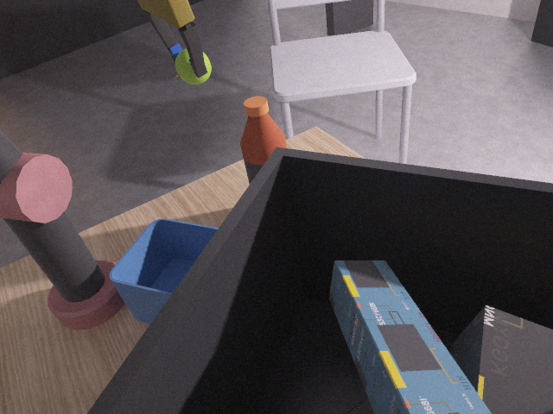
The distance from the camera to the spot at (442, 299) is 45.1 cm.
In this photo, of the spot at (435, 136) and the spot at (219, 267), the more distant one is the spot at (435, 136).
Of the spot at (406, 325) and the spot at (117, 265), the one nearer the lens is the spot at (406, 325).
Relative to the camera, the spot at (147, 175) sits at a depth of 189.7 cm.
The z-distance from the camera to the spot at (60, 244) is 50.2 cm.
